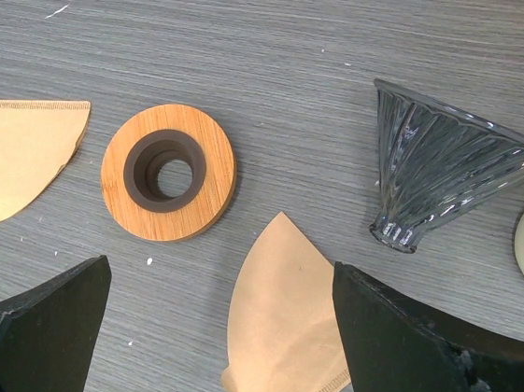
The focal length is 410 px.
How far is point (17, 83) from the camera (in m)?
0.354
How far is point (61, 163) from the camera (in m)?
0.329
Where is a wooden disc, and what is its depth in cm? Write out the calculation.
Pixel: (150, 142)
Edges: (168, 105), (168, 240)
Size in pixels = 240 - 105 = 135 px
Physical size ~ 9.9 cm
Depth = focal length * physical size / size in pixels = 410 * 9.9 / 135 = 30.1 cm
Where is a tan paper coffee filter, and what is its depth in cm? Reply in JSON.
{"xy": [286, 373], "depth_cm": 27.0}
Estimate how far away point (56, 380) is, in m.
0.106
